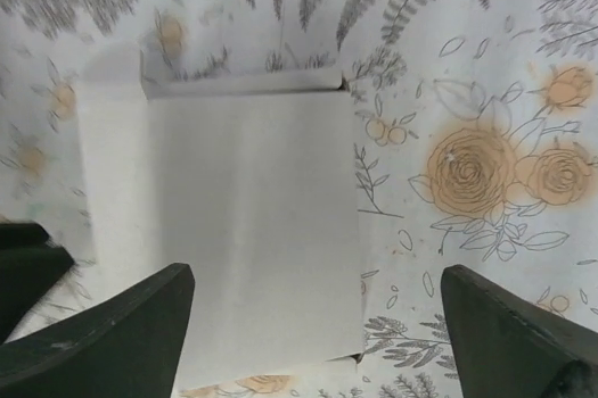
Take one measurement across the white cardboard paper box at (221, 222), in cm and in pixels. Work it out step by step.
True span ~ 13.4 cm
Edge pixels: (213, 81), (231, 378)
Span in pixels = sqrt((231 - 213)**2 + (378 - 81)**2) = 298 px
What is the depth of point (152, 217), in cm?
18.3
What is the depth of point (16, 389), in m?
0.065
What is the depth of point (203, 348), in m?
0.197
